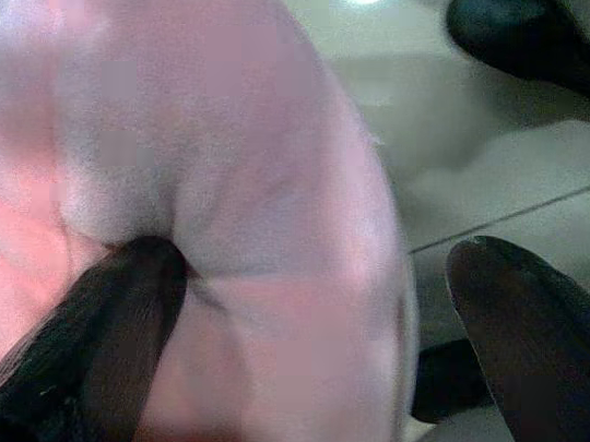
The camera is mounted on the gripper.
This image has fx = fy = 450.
depth reading for the pink pillow at (200, 206): 90 mm
estimated depth of point (510, 399): 83 mm
range to point (45, 0): 80 mm
the pink pillow at (200, 206) ↔ point (180, 177) distance: 7 mm
point (180, 177) observed depth: 88 mm
point (56, 255) observed depth: 91 mm
point (139, 70) camera depth: 82 mm
